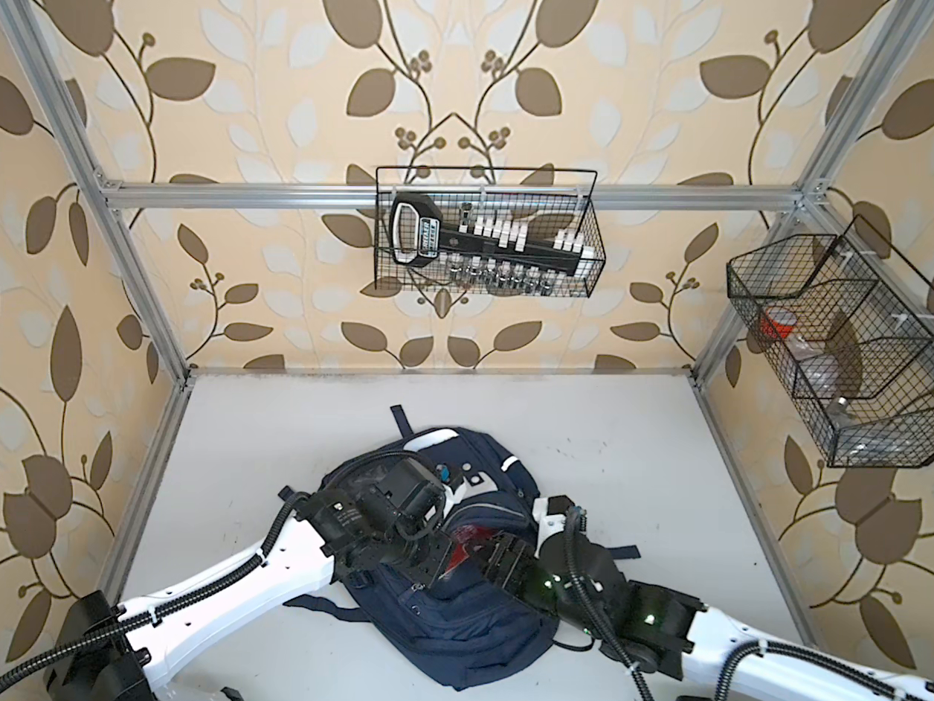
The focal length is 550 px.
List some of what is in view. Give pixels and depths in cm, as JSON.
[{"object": "black socket wrench set", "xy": [465, 244], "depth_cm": 86.5}]
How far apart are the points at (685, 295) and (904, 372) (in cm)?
43.8
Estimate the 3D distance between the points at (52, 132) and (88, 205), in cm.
11.7
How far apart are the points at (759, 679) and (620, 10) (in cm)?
83.9
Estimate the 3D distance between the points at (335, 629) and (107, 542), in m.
0.477
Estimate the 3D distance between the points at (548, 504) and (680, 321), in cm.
66.8
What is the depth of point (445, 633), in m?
0.770
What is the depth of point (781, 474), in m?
1.013
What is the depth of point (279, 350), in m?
1.217
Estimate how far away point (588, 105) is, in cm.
83.9
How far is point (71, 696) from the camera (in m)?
0.442
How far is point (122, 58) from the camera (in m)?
0.803
